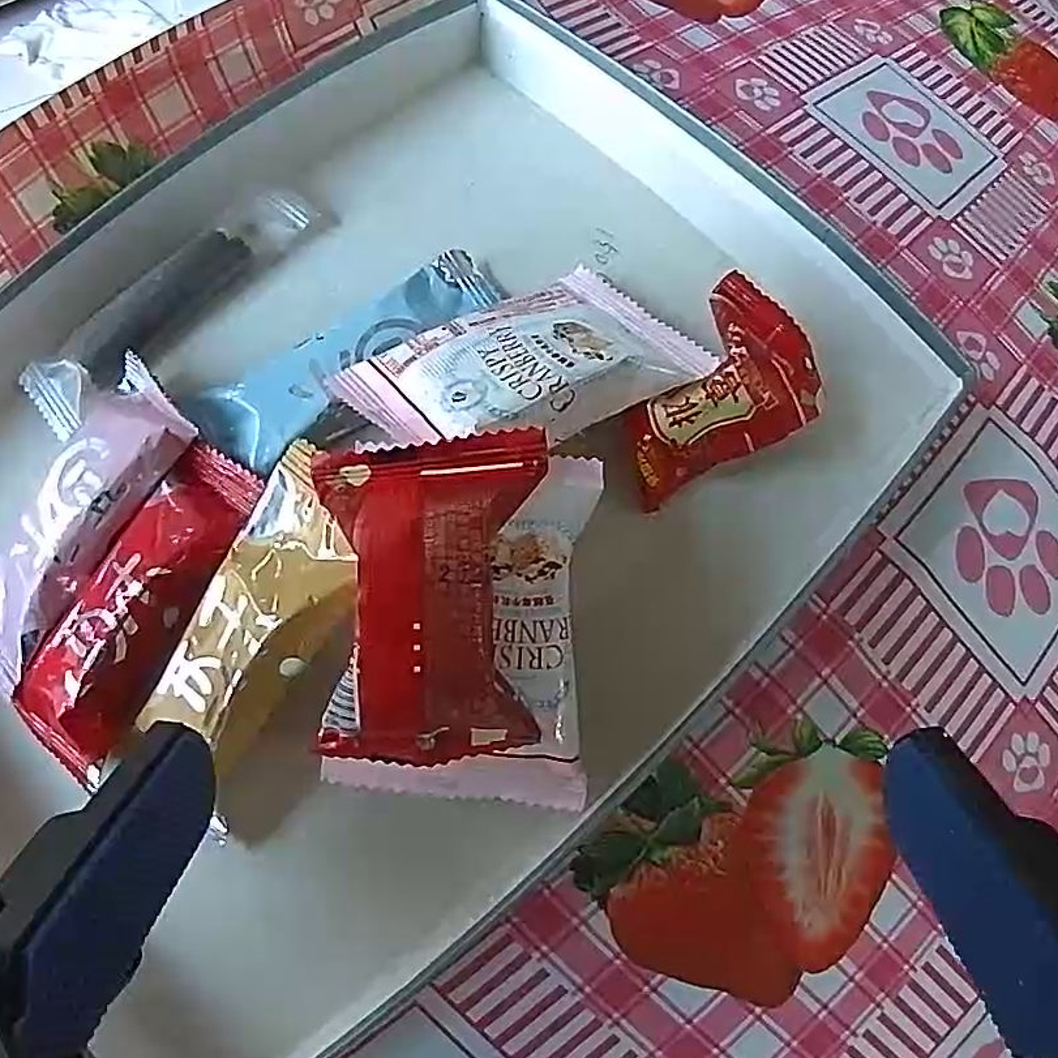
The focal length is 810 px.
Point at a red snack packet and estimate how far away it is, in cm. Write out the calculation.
Position in the image: (422, 515)
Endpoints: (429, 445), (437, 763)
Span in the image = √((437 - 429)² + (763 - 445)²) = 318 px
True span ≈ 6.0 cm
Depth = focal length × true span / span in the image = 810 × 6.0 / 318 = 15.3 cm
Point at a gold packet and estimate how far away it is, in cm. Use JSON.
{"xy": [277, 598], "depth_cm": 16.8}
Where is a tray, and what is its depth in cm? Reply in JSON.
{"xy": [472, 127], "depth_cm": 25.2}
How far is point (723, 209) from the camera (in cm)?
23.3
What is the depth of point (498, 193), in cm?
24.3
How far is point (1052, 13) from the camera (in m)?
0.338
